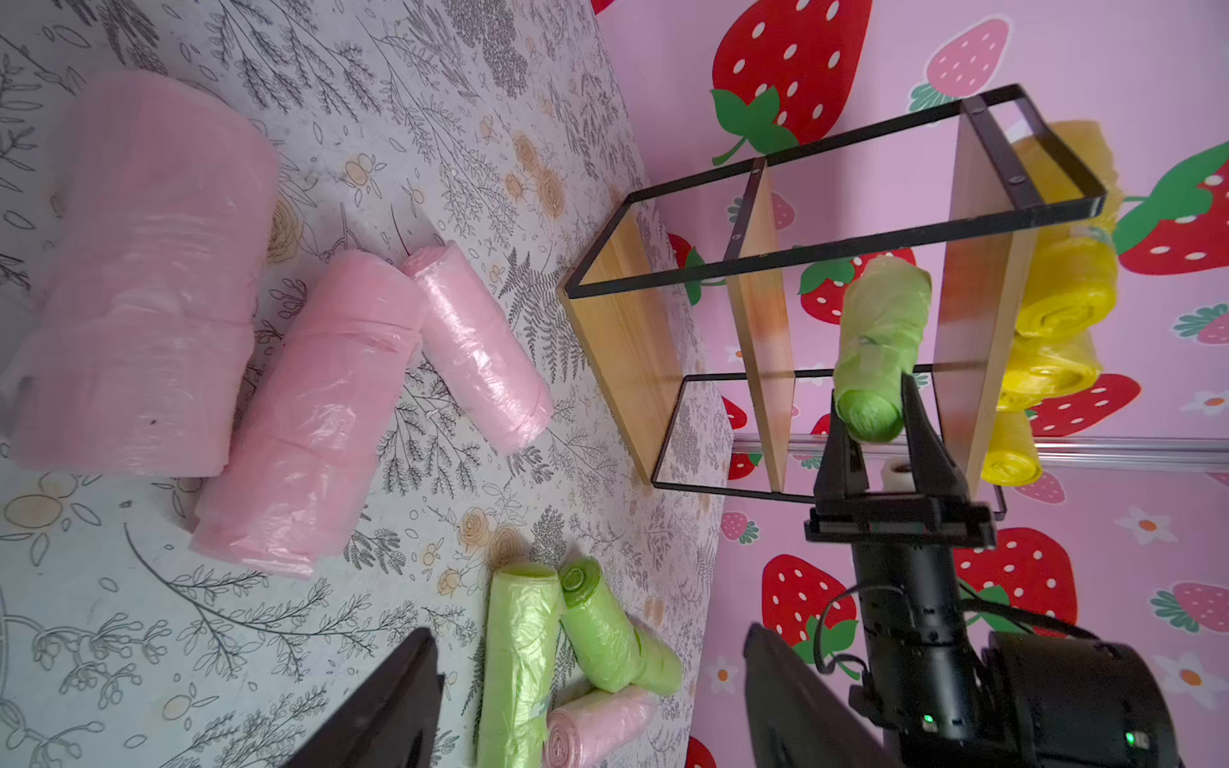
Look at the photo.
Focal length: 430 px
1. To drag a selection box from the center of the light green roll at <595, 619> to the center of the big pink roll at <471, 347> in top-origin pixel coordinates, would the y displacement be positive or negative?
negative
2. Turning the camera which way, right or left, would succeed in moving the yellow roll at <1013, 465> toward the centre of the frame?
right
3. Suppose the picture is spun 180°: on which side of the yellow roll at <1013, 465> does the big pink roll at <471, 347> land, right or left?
right
